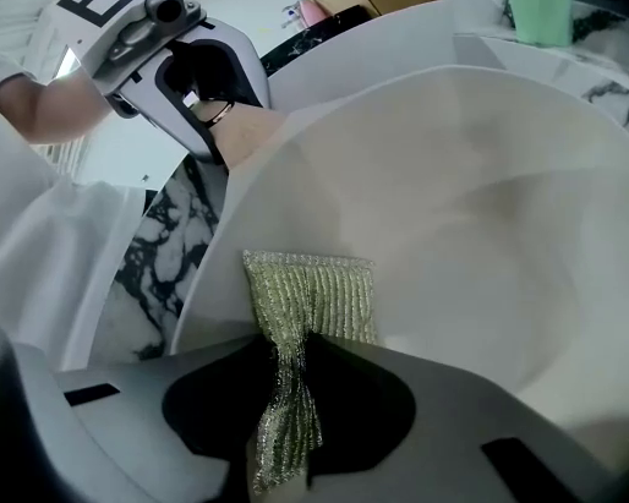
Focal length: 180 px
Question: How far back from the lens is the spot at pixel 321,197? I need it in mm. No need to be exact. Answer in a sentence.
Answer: The distance from the camera to the spot at pixel 321,197 is 111mm.

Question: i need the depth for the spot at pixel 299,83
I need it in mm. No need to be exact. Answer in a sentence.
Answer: The camera sees the spot at pixel 299,83 at a depth of 140mm.

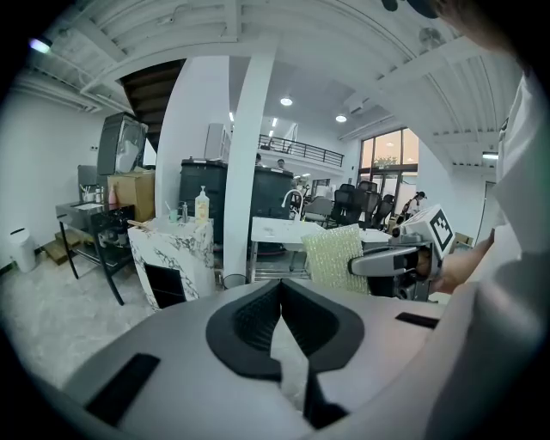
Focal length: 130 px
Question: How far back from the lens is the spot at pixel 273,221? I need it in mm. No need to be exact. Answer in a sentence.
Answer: The distance from the camera to the spot at pixel 273,221 is 1317mm.

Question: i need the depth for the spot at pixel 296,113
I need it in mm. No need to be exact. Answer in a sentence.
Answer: The camera sees the spot at pixel 296,113 at a depth of 5171mm.

